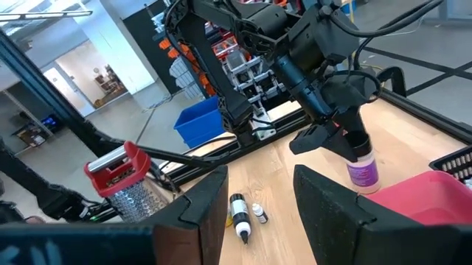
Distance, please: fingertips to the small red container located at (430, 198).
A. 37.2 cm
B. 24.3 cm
A. 37.2 cm
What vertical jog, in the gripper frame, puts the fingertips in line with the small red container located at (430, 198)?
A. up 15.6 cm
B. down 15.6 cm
B. down 15.6 cm
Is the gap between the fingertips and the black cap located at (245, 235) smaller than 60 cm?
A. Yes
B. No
A. Yes
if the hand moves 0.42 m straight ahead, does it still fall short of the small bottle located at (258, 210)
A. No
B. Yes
A. No
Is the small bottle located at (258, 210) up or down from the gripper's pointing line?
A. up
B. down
B. down
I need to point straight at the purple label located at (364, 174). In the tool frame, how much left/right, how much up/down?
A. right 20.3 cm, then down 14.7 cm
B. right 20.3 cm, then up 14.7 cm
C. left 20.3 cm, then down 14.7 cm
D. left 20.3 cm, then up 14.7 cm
A. right 20.3 cm, then down 14.7 cm
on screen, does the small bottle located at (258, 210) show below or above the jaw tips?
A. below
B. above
A. below
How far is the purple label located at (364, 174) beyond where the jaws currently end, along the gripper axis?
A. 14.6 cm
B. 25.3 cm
B. 25.3 cm
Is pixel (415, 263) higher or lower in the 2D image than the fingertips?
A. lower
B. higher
A. lower
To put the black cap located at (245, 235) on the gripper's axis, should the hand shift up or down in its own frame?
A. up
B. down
B. down
